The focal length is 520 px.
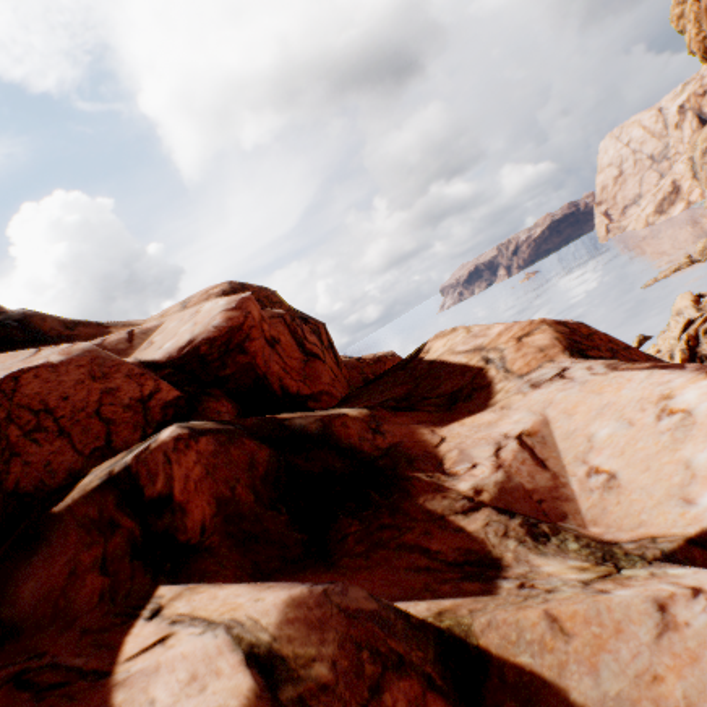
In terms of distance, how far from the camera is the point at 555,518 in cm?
1061

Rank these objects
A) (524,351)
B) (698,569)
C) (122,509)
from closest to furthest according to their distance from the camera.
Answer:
1. (698,569)
2. (122,509)
3. (524,351)

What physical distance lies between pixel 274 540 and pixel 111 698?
4.88 m

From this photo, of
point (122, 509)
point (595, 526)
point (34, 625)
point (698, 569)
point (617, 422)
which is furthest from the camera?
point (617, 422)

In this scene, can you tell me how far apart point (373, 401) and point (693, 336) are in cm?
3390

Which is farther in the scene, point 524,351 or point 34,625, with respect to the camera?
point 524,351

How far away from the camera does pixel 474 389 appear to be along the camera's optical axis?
16.6m

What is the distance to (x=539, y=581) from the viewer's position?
26.7ft

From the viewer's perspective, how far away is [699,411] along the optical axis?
1102cm

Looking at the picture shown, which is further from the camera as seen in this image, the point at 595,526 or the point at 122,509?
the point at 595,526

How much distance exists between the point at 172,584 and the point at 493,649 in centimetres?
545

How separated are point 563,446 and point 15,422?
1341 cm

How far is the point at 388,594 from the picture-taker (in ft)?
27.1

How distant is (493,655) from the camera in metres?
6.63

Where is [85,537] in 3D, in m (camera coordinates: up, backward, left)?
(-3.35, -9.23, 4.87)

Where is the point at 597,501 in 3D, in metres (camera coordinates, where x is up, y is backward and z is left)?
(-3.12, -10.77, -5.09)

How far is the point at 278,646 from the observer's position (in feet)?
19.3

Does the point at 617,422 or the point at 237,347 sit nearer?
the point at 617,422

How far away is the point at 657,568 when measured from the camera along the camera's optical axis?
25.9 ft

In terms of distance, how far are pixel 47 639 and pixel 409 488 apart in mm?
7161

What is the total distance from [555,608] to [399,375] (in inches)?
567

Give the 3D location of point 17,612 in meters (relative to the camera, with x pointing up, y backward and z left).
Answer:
(-4.29, -8.37, 5.57)

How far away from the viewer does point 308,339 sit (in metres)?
23.6
